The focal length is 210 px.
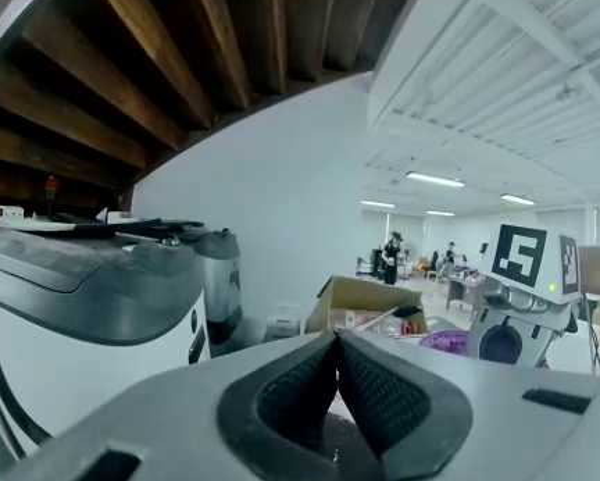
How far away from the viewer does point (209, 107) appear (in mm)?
1199

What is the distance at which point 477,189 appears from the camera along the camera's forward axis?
347.3 cm

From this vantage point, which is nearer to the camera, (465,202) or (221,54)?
(221,54)

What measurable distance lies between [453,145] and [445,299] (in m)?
3.561

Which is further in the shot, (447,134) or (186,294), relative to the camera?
(447,134)

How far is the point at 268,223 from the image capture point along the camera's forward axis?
1444mm

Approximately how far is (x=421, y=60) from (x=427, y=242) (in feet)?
17.125

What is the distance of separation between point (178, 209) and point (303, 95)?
1227 mm

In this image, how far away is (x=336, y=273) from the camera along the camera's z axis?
1.517 metres

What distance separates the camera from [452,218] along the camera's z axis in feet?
15.999

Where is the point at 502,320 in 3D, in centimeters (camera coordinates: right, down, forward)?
(20.4, 8.8, 15.2)

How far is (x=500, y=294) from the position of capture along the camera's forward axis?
14.7cm

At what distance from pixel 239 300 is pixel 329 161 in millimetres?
1112

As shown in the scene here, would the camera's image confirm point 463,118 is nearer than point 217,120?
No

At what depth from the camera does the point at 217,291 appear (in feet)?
3.168

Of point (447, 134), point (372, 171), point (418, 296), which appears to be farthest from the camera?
point (372, 171)

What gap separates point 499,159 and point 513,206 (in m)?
2.829

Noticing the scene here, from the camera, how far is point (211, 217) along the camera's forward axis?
55.79 inches

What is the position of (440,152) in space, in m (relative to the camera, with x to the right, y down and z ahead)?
(2.136, -1.352, 2.616)

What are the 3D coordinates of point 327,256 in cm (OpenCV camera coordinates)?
(19.3, 11.7, 150.0)

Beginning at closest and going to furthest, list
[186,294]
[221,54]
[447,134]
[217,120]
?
[186,294] < [221,54] < [217,120] < [447,134]

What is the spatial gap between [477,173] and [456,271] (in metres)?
2.314

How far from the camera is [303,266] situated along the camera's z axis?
58.55 inches
